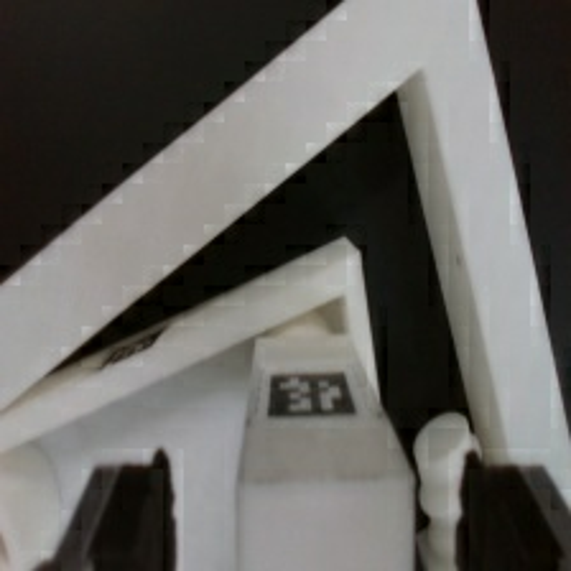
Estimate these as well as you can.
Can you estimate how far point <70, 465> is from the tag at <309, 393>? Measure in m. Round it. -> 0.11
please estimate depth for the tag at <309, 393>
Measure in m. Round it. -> 0.10
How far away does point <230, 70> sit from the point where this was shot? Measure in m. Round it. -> 0.15
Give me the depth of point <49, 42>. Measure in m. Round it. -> 0.15
